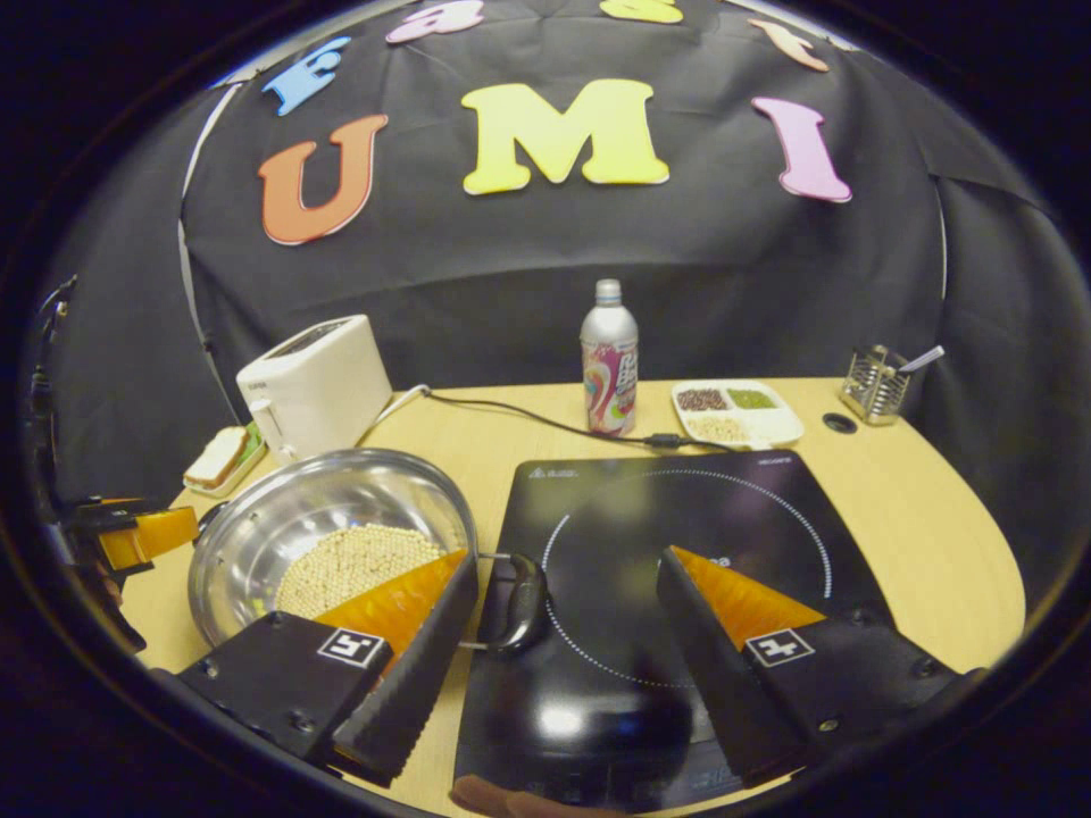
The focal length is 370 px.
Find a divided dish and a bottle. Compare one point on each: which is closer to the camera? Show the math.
Divided dish: pixel (738, 411), depth: about 44.9 cm
Bottle: pixel (609, 361), depth: about 39.6 cm
Comparison: 39.6 < 44.9
Closer: bottle
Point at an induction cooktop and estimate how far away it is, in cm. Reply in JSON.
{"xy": [623, 591], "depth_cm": 20.6}
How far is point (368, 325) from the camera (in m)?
0.506
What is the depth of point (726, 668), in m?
0.065
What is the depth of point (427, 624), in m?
0.090
